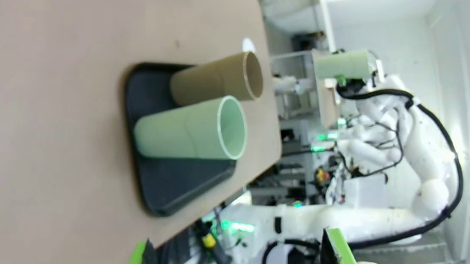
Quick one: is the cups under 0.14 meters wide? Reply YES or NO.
YES

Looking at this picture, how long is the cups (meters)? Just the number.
0.174

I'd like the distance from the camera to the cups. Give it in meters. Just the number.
0.407

